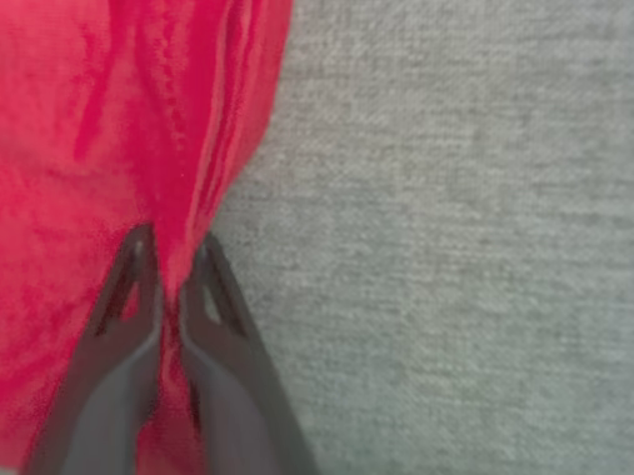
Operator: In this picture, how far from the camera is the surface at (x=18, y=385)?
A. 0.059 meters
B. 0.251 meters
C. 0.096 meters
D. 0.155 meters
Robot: C.
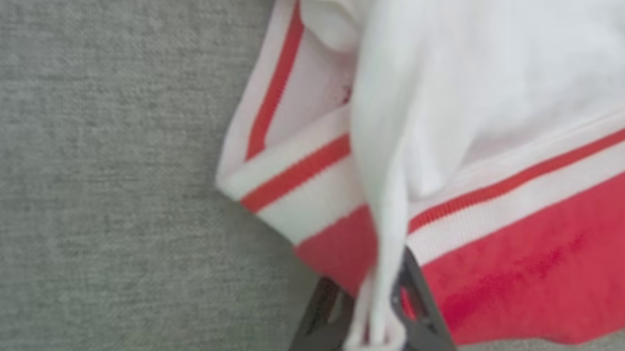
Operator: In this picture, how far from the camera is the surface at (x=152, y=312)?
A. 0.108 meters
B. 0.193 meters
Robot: A.
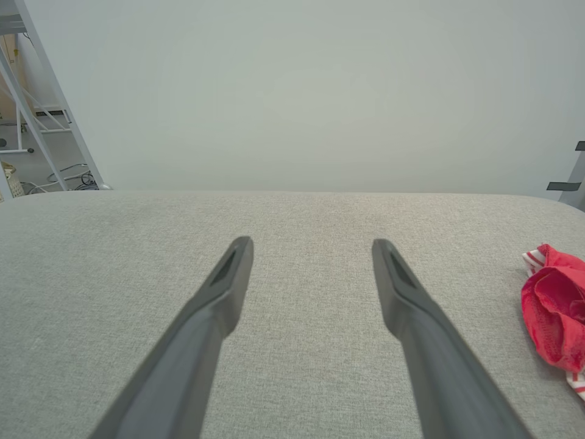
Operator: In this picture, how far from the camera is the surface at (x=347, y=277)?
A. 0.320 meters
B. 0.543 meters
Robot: A.
